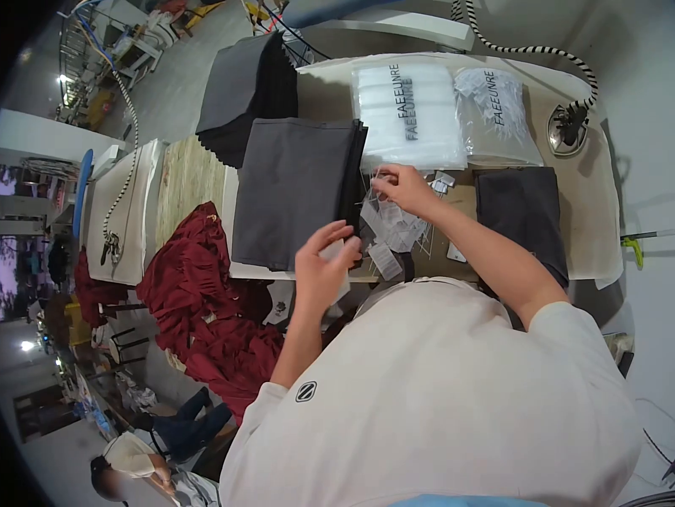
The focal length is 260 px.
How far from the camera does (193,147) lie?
1.060 metres

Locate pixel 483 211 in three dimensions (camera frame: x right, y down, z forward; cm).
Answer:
(37.8, -11.4, 60.1)

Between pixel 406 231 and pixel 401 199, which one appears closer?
pixel 401 199

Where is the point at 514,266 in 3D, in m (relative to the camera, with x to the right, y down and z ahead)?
(0.276, 0.019, 0.342)

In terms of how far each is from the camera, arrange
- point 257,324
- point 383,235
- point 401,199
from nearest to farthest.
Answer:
point 401,199 → point 383,235 → point 257,324

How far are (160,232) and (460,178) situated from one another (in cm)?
135.9

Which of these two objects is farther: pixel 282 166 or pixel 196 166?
pixel 196 166

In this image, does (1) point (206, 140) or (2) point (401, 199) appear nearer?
(2) point (401, 199)

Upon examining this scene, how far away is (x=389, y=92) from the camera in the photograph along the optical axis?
0.694m

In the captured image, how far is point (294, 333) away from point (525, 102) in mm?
931

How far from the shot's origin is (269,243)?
1.828 ft

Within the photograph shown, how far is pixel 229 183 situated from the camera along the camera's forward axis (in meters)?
0.885

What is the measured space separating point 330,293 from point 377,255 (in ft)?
1.135

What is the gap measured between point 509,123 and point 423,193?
47.1 centimetres

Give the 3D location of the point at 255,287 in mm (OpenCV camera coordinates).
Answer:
(-338, 135, 1023)

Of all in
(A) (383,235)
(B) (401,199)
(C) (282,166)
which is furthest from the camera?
(A) (383,235)

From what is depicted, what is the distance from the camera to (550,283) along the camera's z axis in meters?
0.302

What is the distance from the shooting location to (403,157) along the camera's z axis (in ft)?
2.162

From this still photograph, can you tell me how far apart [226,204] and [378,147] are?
57.6 centimetres

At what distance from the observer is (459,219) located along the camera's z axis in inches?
15.64

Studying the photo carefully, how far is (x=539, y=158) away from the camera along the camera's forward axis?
0.524 m

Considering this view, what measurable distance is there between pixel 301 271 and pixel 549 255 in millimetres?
589

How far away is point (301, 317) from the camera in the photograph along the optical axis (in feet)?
1.253
